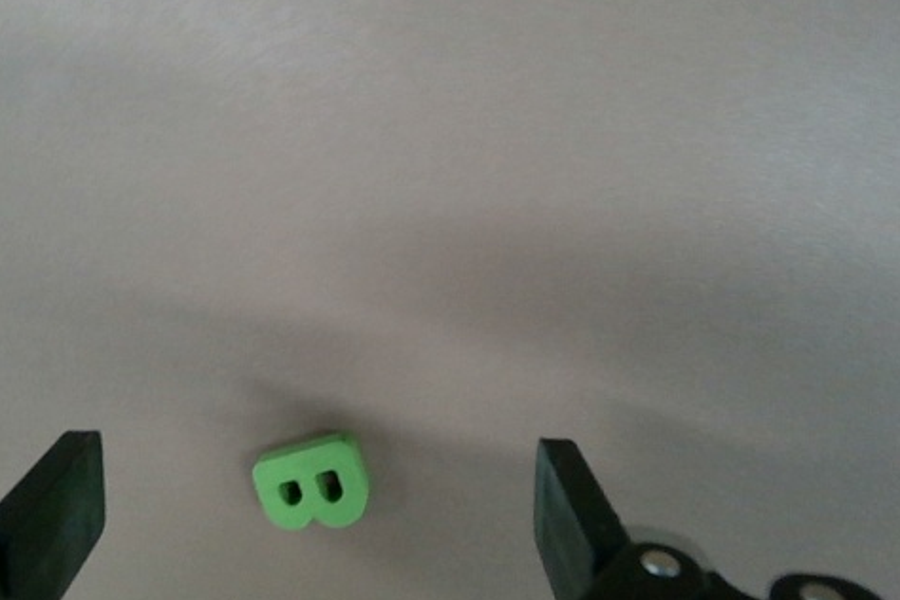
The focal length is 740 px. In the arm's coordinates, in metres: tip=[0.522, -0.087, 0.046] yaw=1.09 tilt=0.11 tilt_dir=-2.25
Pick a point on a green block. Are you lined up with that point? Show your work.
Green block: pixel (308, 481)
Spot straight below the gripper: (351, 393)
Error right in the picture ≈ -0.013 m
Error up in the picture ≈ -0.026 m
Picture right, in the arm's axes = (cos(yaw), sin(yaw)) = (cos(1.09), sin(1.09)) = (0.462, 0.887)
Picture up, in the arm's axes = (-sin(yaw), cos(yaw)) = (-0.887, 0.462)
Move = error right × picture right + error up × picture up = -0.013 × (0.462, 0.887) + (-0.026) × (-0.887, 0.462) = (0.017, -0.024) m
Goal = tip + move = (0.522, -0.087) + (0.017, -0.024) = (0.539, -0.111) m
Length of the move = √(0.017² + (-0.024)²) = 0.029 m
Lined up (within 0.02 m)? 0.029 ≥ 0.02, so no
